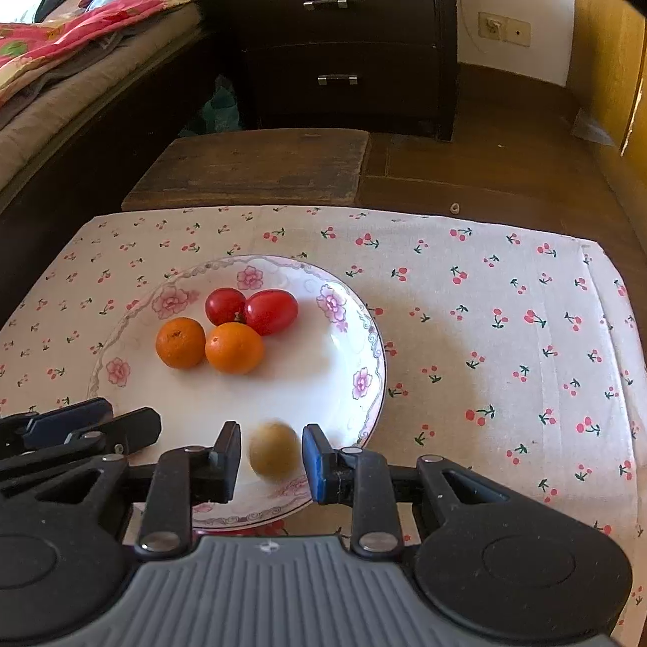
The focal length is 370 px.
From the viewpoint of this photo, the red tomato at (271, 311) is 0.233 m away.
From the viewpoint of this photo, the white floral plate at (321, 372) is 0.228 m away.
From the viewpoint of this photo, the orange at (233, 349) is 0.222 m away.
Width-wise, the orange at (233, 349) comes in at 0.036 m.
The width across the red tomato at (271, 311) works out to 0.033 m.
